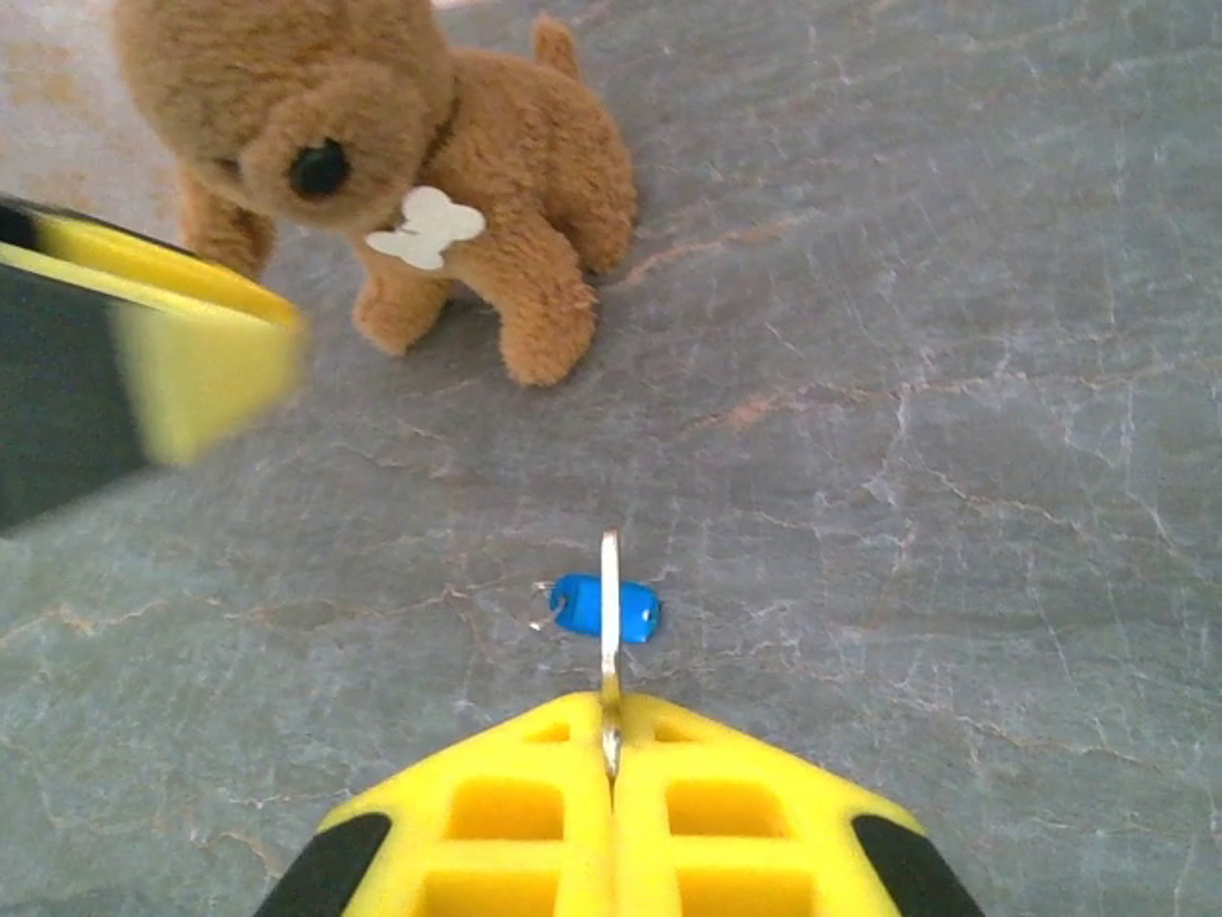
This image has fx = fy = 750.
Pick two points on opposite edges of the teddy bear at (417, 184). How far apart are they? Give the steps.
Physical span ≈ 21.0 cm
Edges: (170, 151), (637, 214)
Span in pixels = sqrt((637 - 170)^2 + (214 - 151)^2) = 471 px
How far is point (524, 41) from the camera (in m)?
0.576
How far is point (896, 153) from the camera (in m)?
0.339
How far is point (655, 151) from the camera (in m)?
0.425
